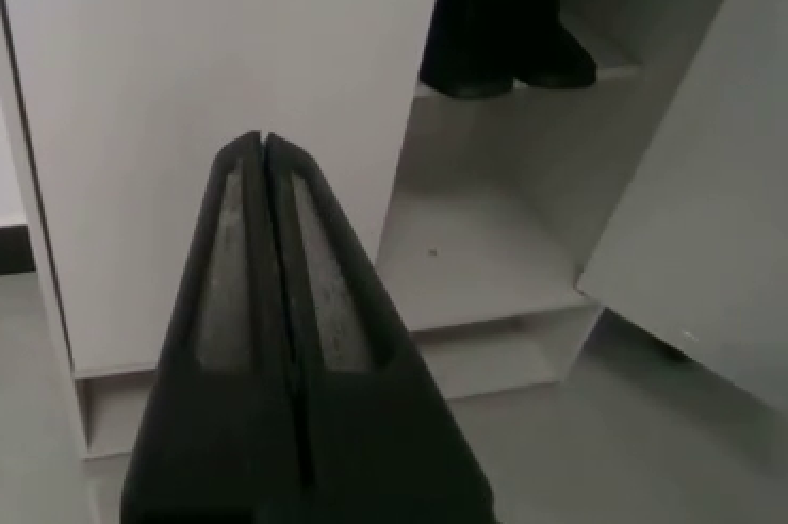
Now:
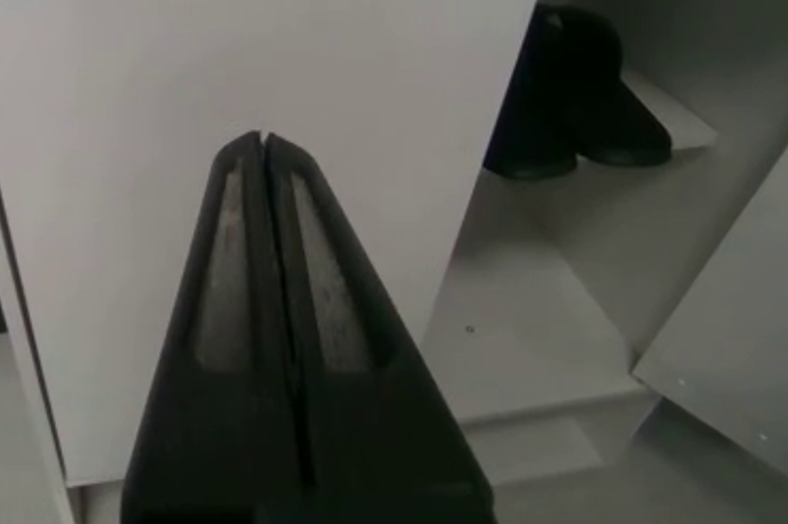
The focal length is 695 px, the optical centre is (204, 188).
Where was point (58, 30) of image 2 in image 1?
out of view
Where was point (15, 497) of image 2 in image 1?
[30, 408]
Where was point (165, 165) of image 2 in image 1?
[162, 60]
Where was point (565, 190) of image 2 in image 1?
[520, 131]
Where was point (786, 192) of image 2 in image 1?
[690, 106]
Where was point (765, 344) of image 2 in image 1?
[680, 243]
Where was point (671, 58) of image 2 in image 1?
[603, 2]
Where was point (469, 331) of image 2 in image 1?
[433, 253]
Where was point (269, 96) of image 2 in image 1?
[244, 2]
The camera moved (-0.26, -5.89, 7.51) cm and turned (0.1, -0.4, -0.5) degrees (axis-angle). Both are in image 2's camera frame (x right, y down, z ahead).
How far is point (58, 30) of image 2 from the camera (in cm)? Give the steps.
Same point in image 1: out of view, so can't triangulate
Depth: about 25.2 cm
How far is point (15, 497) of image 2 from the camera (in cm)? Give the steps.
Same point in image 1: (30, 408)
Lens distortion: small
With the camera's turn undone = (30, 408) rotated by (-0.1, 0.4, 0.5) degrees = (33, 407)
Parallax in y = 407 - 497 = -90 px
Pixels from centre = 407 - 188 = 219 px
Depth = (focal length * move down - pixels from centre * move ahead) / parallax = (695 * (-5.89) - 219 * 7.51) / (-90) = (-4093.55 - 1644.69) / (-90) = -5738.24 / (-90) = 63.8 cm
